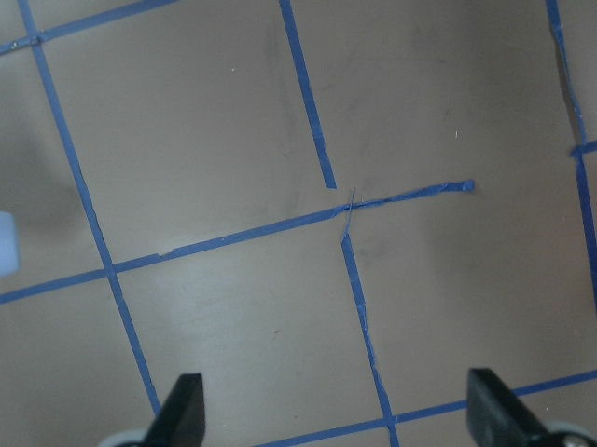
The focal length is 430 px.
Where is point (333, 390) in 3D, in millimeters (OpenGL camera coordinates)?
(36, -178, -464)

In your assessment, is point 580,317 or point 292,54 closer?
point 292,54

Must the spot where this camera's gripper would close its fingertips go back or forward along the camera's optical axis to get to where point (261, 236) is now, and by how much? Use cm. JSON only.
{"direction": "forward", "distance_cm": 27.9}

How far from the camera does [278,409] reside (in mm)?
470

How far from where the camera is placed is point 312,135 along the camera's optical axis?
42.1 centimetres

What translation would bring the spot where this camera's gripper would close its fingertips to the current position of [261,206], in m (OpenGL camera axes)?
(-0.050, 0.077, -0.274)

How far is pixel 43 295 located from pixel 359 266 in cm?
33.5

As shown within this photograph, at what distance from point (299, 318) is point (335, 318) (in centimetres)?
3.7

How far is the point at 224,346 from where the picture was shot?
0.460 metres

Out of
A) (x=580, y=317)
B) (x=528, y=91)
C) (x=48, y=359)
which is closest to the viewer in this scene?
(x=528, y=91)

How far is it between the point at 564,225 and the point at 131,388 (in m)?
0.483

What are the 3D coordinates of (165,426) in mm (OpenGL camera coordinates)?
(-35, -53, -113)

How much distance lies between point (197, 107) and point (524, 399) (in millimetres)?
454

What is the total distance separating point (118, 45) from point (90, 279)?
0.238 meters

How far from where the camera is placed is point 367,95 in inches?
16.27

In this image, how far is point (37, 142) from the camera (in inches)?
16.99

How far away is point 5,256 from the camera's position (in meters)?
0.398

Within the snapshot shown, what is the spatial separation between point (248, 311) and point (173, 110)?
21.6cm

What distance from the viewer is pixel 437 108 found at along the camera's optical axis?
16.26 inches

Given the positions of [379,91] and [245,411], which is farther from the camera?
[245,411]

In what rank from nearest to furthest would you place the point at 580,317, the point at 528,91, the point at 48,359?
the point at 528,91
the point at 580,317
the point at 48,359

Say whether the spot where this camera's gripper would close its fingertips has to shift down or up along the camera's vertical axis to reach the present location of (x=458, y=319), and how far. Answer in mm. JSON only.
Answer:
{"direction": "down", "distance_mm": 40}

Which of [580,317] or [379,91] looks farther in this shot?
[580,317]

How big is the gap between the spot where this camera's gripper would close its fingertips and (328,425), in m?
0.351

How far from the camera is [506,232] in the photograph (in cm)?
43.0

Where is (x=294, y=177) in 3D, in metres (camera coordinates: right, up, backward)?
(-0.005, 0.047, -0.428)

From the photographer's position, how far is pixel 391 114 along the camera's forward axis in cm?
41.5
